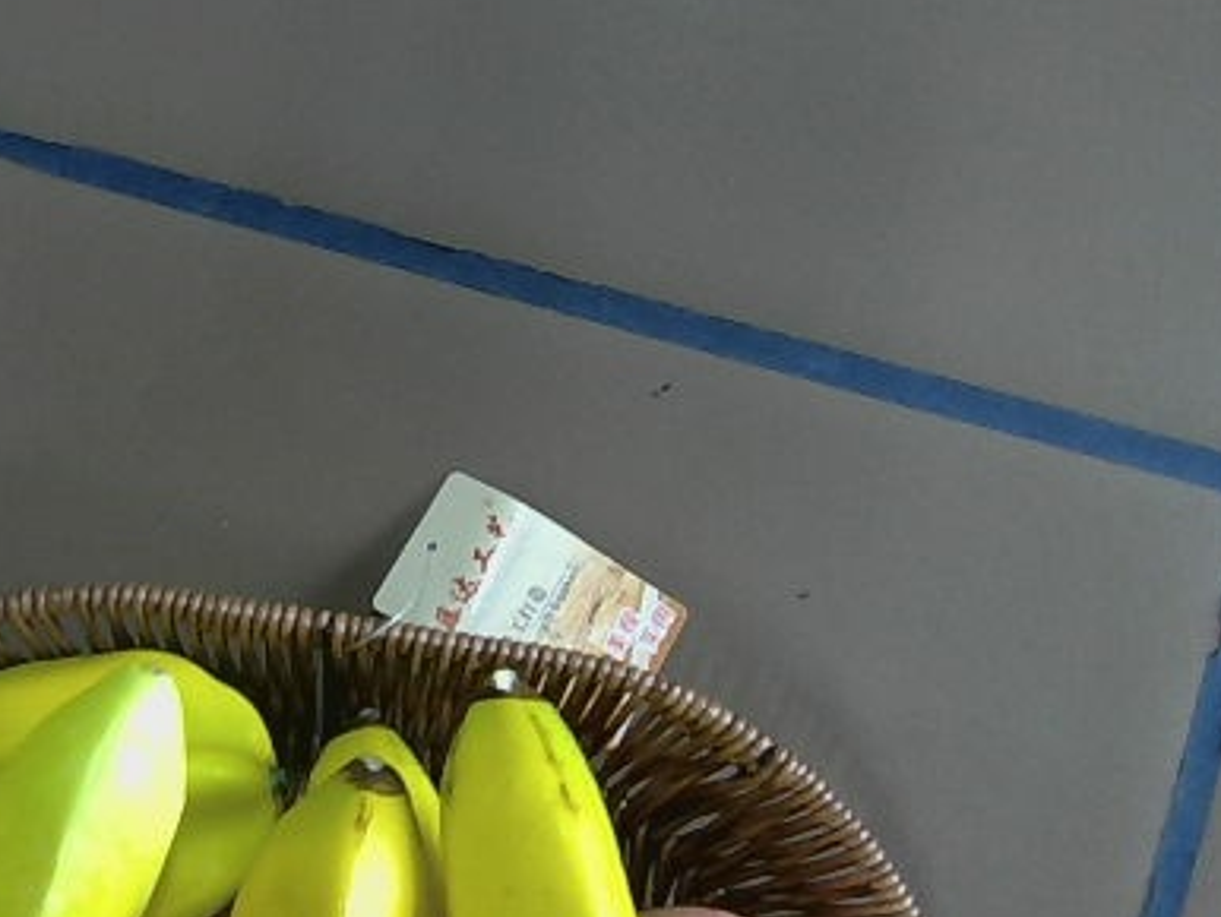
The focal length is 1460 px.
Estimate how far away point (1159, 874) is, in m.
0.376
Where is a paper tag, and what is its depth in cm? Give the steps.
Pixel: (488, 570)
Opposite edges: (412, 538), (658, 661)
Size in the image = √((658 - 412)² + (661 - 538)²) = 275 px
Actual size ≈ 7.1 cm
Depth = focal length × actual size / size in the image = 1460 × 7.1 / 275 = 37.7 cm
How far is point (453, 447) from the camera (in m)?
0.385
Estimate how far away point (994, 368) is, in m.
0.381
